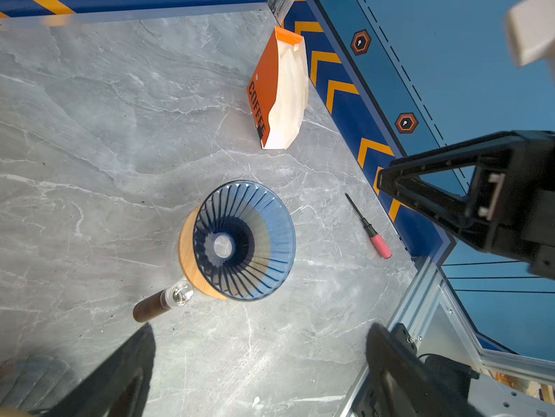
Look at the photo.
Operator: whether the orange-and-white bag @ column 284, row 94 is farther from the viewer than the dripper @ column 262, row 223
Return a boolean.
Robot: true
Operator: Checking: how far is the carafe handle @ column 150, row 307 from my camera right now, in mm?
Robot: 239mm.
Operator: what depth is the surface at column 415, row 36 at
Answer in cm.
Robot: About 46.5cm from the camera.
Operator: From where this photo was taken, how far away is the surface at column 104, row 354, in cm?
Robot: It's about 26.2cm away.
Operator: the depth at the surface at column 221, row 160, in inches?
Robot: About 15.6in from the camera.
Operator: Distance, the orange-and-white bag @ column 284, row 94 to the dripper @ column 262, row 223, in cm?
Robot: Close to 23.5cm.
